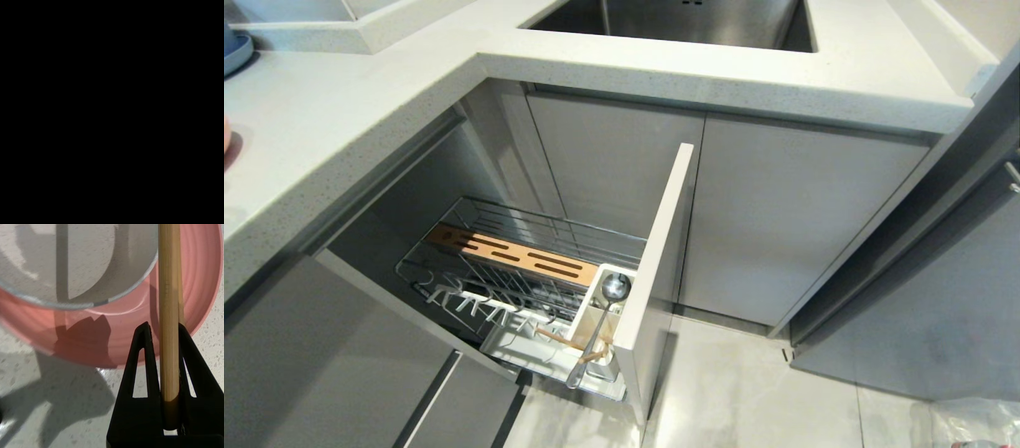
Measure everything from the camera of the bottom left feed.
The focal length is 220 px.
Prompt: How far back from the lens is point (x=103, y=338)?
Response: Approximately 175 mm

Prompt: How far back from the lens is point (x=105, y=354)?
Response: Approximately 168 mm

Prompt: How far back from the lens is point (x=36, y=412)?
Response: Approximately 161 mm

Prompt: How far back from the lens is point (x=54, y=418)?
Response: Approximately 166 mm

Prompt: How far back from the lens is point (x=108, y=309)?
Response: Approximately 178 mm

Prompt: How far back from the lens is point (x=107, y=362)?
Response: Approximately 161 mm

